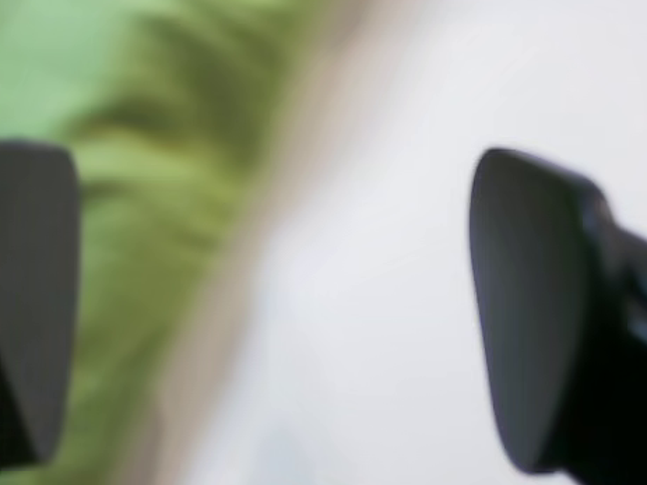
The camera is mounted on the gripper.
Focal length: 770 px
Please report the distance between the lens and the point at (162,48).
[A] 7.1 in
[B] 11.0 in
A

Please report the distance between the lens and the point at (565,228).
[A] 1.4 in
[B] 4.6 in
[C] 3.1 in
[D] 2.1 in
C

Please report the distance between the lens and the point at (168,259).
[A] 7.0 in
[B] 2.0 in
[C] 3.7 in
A

